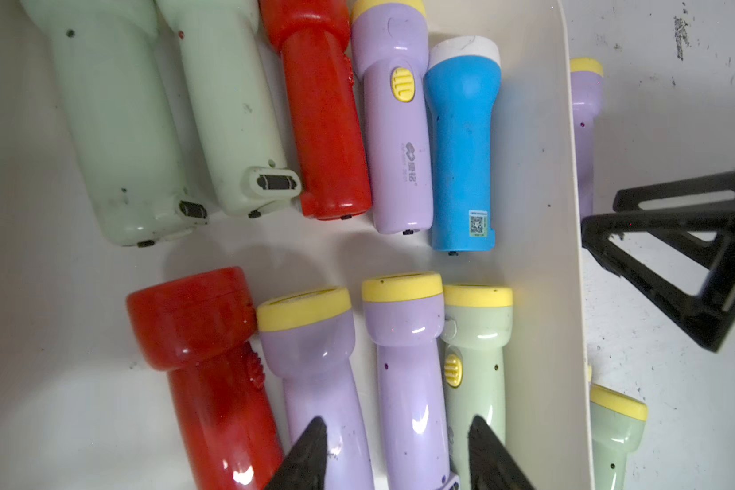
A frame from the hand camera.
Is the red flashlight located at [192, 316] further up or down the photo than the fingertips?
Up.
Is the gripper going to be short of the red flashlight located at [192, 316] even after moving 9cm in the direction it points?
No.
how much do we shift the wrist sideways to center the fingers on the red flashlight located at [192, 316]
8.2cm to the left.
